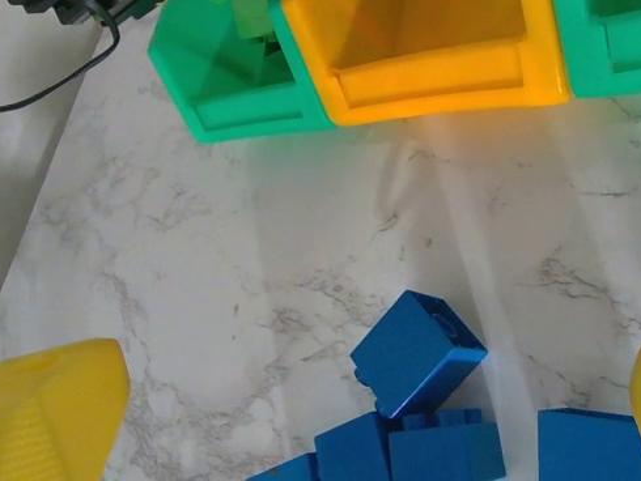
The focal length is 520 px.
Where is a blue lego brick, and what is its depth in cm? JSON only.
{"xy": [419, 353], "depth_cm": 19.7}
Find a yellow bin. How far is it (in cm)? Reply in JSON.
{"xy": [419, 9], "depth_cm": 29.7}
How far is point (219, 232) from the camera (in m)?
0.34
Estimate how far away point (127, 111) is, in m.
0.48
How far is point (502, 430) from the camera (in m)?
0.20
